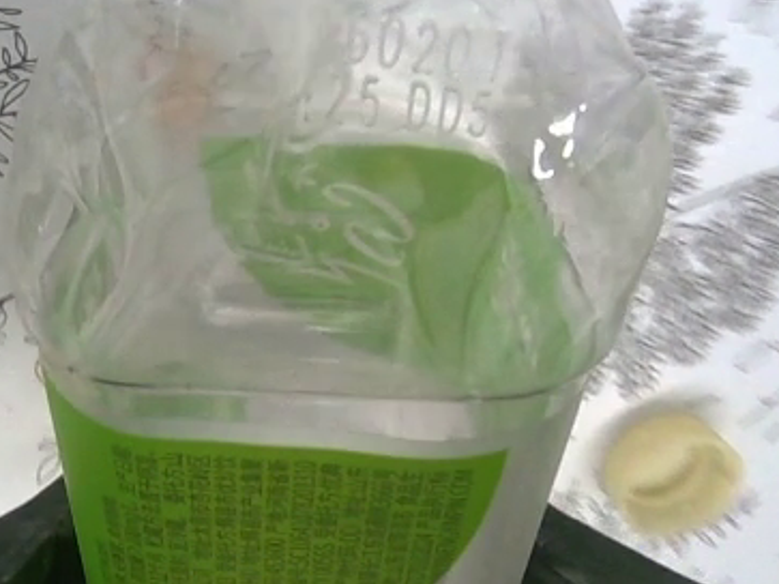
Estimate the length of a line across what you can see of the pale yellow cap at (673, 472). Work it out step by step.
Real size ~ 3.1 cm
Opposite edges: (628, 519), (714, 432)
Size in the image = sqrt((714 - 628)**2 + (519 - 432)**2) = 122 px
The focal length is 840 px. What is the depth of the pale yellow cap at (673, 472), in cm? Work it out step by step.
Distance = focal length * real size / size in the image = 840 * 3.1 / 122 = 21.3 cm
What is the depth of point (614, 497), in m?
0.21
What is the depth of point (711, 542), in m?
0.23
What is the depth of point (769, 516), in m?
0.23
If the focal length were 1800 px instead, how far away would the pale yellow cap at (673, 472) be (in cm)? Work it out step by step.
Distance = focal length * real size / size in the image = 1800 * 3.1 / 122 = 45.7 cm
